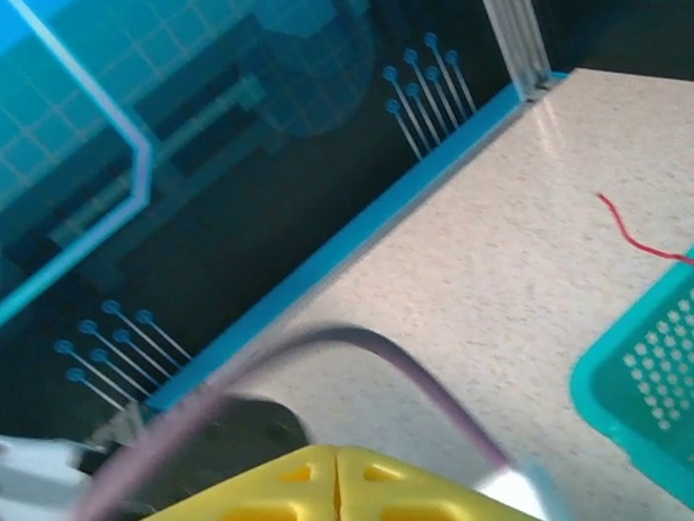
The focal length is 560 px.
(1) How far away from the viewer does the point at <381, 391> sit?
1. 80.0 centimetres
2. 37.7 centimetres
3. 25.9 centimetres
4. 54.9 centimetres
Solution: 4
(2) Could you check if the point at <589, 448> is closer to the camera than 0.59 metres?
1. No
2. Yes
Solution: 2
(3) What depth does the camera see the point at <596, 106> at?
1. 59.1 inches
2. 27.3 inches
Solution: 2
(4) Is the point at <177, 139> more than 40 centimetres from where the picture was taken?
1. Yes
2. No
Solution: 1
